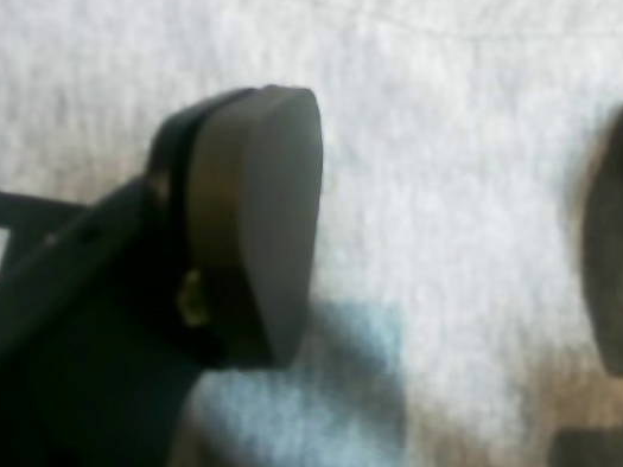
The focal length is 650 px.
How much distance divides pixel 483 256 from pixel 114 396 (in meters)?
0.070

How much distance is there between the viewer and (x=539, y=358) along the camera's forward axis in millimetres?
122

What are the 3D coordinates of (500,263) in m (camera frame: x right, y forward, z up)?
(0.037, 0.124, -0.006)

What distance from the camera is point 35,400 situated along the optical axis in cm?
7.3

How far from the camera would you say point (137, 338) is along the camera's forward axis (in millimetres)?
87

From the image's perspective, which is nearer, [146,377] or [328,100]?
[146,377]

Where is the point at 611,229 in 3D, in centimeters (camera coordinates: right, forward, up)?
(5.9, 12.0, 0.1)

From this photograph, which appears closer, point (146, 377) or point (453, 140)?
point (146, 377)

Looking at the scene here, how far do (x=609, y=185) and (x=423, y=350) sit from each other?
0.049 m

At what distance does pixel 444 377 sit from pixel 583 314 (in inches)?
1.18

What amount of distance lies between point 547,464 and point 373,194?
0.204 ft

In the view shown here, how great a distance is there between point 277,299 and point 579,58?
76 mm

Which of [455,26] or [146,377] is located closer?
[146,377]

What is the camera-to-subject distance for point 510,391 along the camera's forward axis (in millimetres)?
122

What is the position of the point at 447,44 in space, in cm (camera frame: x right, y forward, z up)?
(2.7, 12.6, 3.8)

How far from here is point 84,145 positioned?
0.139 metres

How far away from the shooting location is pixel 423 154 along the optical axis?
0.126 m

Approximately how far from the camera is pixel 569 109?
12.0cm

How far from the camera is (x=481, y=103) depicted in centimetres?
12.4

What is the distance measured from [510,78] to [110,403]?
88 millimetres

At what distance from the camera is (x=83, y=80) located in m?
0.139
